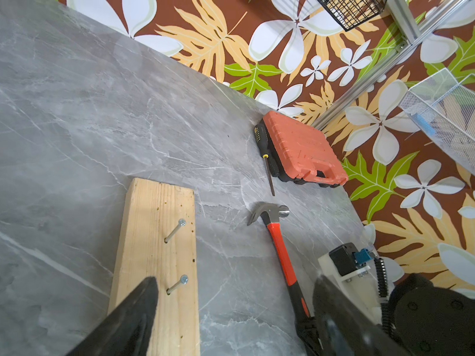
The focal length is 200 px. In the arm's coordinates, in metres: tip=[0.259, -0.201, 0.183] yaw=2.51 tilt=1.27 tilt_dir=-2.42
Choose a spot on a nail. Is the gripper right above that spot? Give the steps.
Nail: pixel (183, 281)
Spot straight below the gripper: (136, 330)
Error right in the image ≈ 0.012 m
Error up in the image ≈ 0.028 m
Image right, in the arm's axes = (cos(yaw), sin(yaw)) = (cos(2.51), sin(2.51)) = (-0.807, 0.590)
Image up, in the arm's axes = (-sin(yaw), cos(yaw)) = (-0.590, -0.807)
Move = error right × image right + error up × image up = 0.012 × (-0.807, 0.590) + 0.028 × (-0.590, -0.807) = (-0.026, -0.016) m
New position = tip + move = (0.259, -0.201) + (-0.026, -0.016) = (0.233, -0.217) m
Distance to move = √((-0.026)² + (-0.016)²) = 0.031 m
Lined up (within 0.02 m)? 0.031 ≥ 0.02, so no
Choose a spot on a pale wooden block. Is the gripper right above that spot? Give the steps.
Pale wooden block: pixel (157, 203)
Spot straight below the gripper: (136, 330)
Error right in the image ≈ -0.022 m, after correcting for the viewing angle (in raw pixels, the point is right of the landing spot)
Error up in the image ≈ 0.111 m
Image right, in the arm's axes = (cos(yaw), sin(yaw)) = (cos(2.51), sin(2.51)) = (-0.807, 0.590)
Image up, in the arm's axes = (-sin(yaw), cos(yaw)) = (-0.590, -0.807)
Move = error right × image right + error up × image up = -0.022 × (-0.807, 0.590) + 0.111 × (-0.590, -0.807) = (-0.048, -0.103) m
New position = tip + move = (0.259, -0.201) + (-0.048, -0.103) = (0.211, -0.304) m
Distance to move = √((-0.048)² + (-0.103)²) = 0.114 m
Lined up (within 0.02 m)? 0.114 ≥ 0.02, so no
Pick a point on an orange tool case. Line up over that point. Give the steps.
Orange tool case: pixel (302, 160)
Spot straight below the gripper: (136, 330)
Error right in the image ≈ 0.268 m
Error up in the image ≈ 0.326 m
Image right, in the arm's axes = (cos(yaw), sin(yaw)) = (cos(2.51), sin(2.51)) = (-0.807, 0.590)
Image up, in the arm's axes = (-sin(yaw), cos(yaw)) = (-0.590, -0.807)
Move = error right × image right + error up × image up = 0.268 × (-0.807, 0.590) + 0.326 × (-0.590, -0.807) = (-0.409, -0.105) m
New position = tip + move = (0.259, -0.201) + (-0.409, -0.105) = (-0.150, -0.306) m
Distance to move = √((-0.409)² + (-0.105)²) = 0.422 m
Already lined up (within 0.02 m)? 0.422 ≥ 0.02, so no
